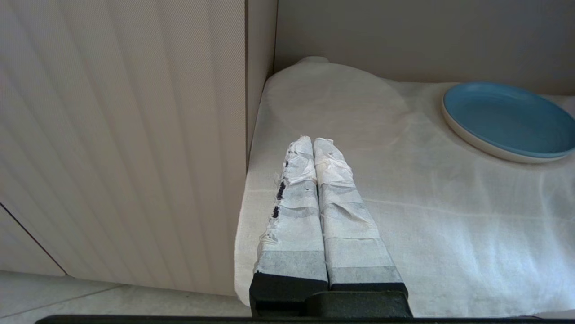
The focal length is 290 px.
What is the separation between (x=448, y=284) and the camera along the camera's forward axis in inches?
12.10

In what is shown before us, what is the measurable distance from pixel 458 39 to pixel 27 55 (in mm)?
687

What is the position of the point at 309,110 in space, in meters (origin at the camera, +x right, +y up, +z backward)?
(0.034, 0.087, -0.462)

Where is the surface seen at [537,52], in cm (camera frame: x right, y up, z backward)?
(51.2, 23.1, -59.9)

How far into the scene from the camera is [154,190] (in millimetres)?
396

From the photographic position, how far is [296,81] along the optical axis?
51.5 centimetres

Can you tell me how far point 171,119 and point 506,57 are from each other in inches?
26.56

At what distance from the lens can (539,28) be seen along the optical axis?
56.8cm

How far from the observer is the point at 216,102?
0.297 m

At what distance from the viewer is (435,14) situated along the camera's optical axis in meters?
0.564

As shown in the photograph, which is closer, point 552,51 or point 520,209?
point 520,209

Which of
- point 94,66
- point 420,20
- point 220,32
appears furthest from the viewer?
point 420,20

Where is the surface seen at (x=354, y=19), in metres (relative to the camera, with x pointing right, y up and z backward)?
(0.132, 0.291, -0.583)

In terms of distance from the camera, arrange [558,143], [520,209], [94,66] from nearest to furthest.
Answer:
[94,66] → [520,209] → [558,143]

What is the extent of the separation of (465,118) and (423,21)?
0.225m

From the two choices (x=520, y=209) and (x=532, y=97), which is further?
(x=532, y=97)

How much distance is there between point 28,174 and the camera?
39.3 centimetres

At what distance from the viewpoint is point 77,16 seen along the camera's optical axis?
0.817ft

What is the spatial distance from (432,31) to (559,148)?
0.310 metres

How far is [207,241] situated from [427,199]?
336 mm

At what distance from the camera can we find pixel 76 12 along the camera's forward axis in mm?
247

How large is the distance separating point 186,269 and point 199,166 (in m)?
0.285

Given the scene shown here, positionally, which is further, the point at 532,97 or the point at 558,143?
the point at 532,97
